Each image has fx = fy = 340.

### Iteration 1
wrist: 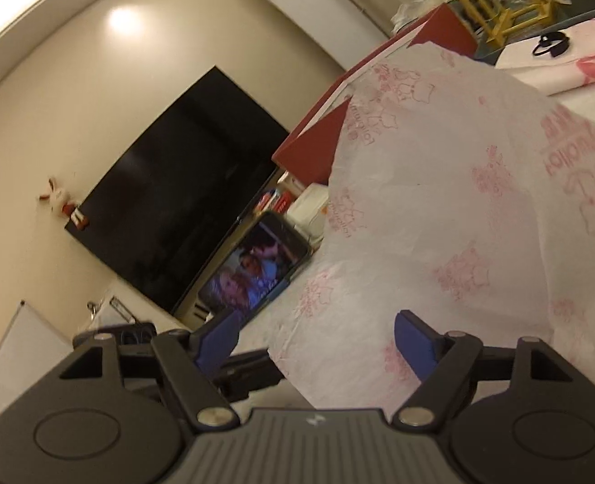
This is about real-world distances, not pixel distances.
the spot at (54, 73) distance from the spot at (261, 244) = 6 feet

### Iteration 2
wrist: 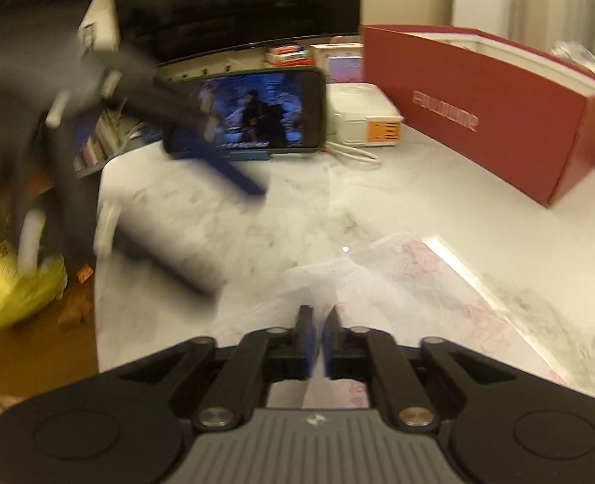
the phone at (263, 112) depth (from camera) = 1 foot
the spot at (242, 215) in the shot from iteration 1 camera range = 6 feet
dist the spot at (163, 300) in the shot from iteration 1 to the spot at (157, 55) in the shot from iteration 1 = 5 feet
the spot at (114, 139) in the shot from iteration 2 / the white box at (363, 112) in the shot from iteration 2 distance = 4 feet
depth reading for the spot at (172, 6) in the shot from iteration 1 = 6 feet
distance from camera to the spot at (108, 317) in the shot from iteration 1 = 5 feet
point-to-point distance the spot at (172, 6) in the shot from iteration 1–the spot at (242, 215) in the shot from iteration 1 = 5 feet
